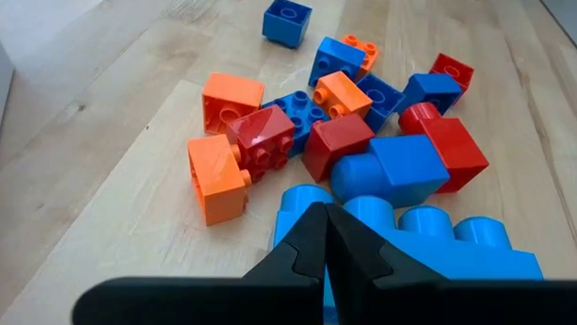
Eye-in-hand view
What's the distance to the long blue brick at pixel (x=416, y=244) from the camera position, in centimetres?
Roughly 13.4 centimetres from the viewpoint.
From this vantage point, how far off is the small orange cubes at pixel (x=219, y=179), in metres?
The depth is 0.138 metres.
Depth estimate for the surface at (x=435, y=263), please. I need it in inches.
It's about 5.1 inches away.
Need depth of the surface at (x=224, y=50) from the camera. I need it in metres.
Roughly 0.238 metres from the viewpoint.
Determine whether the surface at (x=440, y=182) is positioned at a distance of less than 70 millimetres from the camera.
no
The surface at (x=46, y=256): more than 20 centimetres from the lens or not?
no
